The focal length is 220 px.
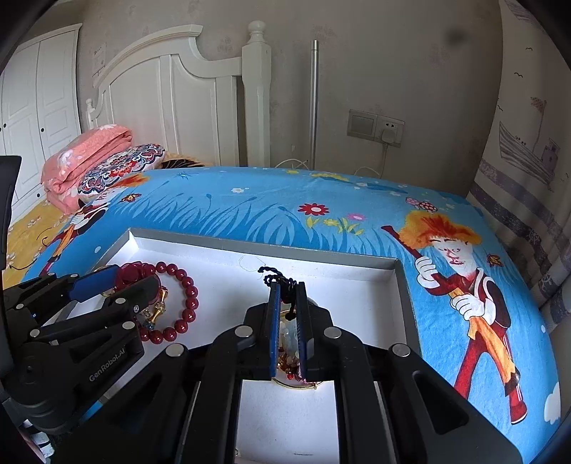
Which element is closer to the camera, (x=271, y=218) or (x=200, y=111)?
(x=271, y=218)

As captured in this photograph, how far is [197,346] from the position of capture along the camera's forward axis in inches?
5.67

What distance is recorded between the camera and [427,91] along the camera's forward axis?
45.0 centimetres

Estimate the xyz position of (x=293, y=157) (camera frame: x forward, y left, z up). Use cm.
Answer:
(74.8, -2.4, 27.9)

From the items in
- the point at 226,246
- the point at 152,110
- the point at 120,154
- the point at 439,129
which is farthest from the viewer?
the point at 152,110

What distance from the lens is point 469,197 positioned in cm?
38.3

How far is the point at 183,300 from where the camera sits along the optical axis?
174 millimetres

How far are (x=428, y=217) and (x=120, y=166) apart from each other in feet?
2.72

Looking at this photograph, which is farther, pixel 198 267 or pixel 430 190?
pixel 430 190

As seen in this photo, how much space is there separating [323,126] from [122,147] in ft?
3.33

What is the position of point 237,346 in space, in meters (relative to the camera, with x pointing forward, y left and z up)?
(0.065, 0.017, -0.037)

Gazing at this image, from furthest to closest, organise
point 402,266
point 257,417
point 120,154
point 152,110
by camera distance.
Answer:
point 152,110
point 120,154
point 402,266
point 257,417

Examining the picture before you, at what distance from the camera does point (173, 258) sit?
0.21m

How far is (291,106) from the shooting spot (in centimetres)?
64.2

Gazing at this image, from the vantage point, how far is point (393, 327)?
15.2 cm

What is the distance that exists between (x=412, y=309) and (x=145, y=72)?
123.3cm

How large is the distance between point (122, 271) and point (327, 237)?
21.8 cm

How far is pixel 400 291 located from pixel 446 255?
127 millimetres

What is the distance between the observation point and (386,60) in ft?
1.47

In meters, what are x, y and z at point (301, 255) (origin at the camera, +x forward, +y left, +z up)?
(0.192, -0.012, -0.017)

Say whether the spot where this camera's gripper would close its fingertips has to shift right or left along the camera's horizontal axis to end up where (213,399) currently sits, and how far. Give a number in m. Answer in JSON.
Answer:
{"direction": "left", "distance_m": 0.019}

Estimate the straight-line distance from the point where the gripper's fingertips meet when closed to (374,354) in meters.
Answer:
0.07

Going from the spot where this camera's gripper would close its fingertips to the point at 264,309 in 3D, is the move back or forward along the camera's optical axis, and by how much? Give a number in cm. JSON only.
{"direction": "back", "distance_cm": 3.8}

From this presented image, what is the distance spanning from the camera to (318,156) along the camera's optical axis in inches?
28.03

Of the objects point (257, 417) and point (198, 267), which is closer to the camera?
point (257, 417)

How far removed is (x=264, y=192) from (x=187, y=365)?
30.2 cm

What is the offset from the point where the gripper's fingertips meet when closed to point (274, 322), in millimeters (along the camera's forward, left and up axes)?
(-48, 6, 3)
